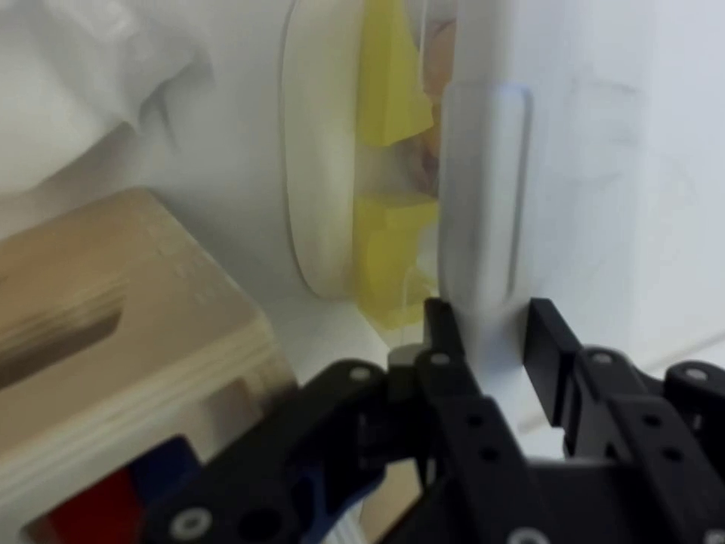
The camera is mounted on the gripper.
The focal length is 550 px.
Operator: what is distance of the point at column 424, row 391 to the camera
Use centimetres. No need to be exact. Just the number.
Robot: 11
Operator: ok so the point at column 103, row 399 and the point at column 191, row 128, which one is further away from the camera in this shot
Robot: point at column 191, row 128
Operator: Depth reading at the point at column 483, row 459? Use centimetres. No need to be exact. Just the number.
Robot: 9
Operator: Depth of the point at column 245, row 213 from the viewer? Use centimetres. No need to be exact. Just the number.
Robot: 25
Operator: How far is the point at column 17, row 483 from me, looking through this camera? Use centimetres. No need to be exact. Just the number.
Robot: 10
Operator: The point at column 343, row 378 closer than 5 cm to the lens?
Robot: no
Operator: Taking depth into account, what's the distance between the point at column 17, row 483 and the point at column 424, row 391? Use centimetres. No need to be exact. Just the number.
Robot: 7
